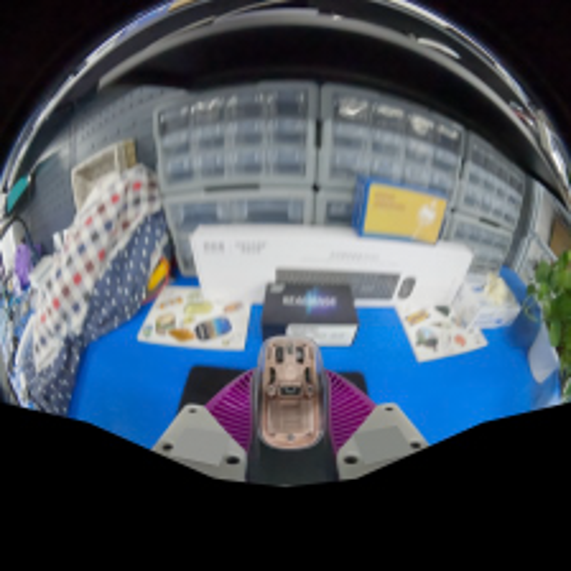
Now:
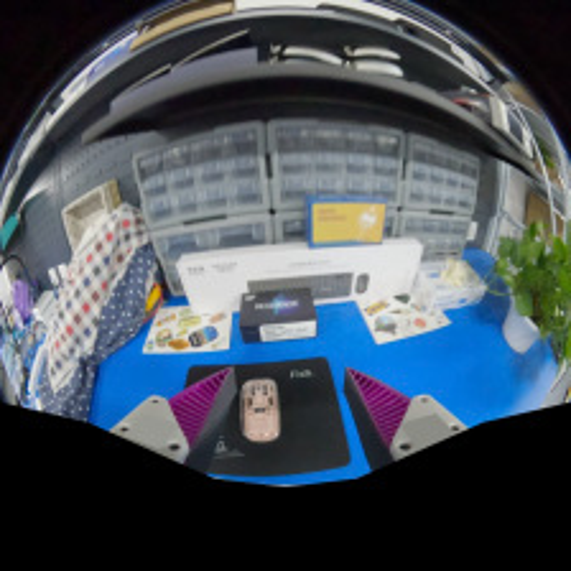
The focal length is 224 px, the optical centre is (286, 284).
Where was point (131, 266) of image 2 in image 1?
[136, 235]
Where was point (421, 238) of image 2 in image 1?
[470, 246]
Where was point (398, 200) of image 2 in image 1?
[454, 200]
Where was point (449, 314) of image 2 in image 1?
[487, 334]
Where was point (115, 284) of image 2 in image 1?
[115, 254]
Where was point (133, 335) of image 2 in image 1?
[129, 316]
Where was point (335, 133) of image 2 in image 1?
[397, 112]
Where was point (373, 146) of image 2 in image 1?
[435, 136]
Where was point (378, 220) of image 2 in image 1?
[437, 217]
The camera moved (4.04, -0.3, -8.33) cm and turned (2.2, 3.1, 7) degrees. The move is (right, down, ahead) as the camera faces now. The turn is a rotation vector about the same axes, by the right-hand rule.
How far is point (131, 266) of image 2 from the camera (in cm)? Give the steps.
Match in image 1: (136, 235)
Lens distortion: too large to triangulate
Depth by eye ≈ 43.5 cm
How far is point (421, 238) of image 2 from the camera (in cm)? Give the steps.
Match in image 1: (470, 246)
Lens distortion: too large to triangulate
Depth by eye ≈ 49.4 cm
